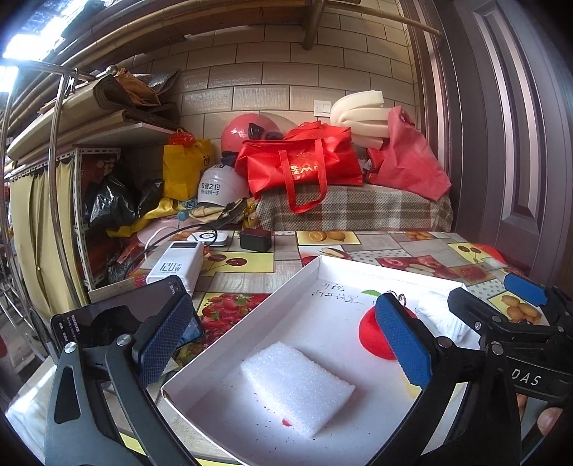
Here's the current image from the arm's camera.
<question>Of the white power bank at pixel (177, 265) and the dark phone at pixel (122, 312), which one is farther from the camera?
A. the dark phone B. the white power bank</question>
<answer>B</answer>
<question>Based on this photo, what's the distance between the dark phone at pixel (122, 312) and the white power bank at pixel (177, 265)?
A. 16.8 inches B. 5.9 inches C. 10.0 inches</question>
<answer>B</answer>
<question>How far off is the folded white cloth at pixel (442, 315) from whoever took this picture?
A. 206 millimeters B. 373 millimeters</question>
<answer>A</answer>
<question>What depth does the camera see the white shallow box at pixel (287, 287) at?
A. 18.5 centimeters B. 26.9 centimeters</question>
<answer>B</answer>
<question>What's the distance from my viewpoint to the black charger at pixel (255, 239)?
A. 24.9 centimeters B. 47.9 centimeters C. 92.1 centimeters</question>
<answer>B</answer>
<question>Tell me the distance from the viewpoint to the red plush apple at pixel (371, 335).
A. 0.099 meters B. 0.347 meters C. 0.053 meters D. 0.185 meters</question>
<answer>D</answer>
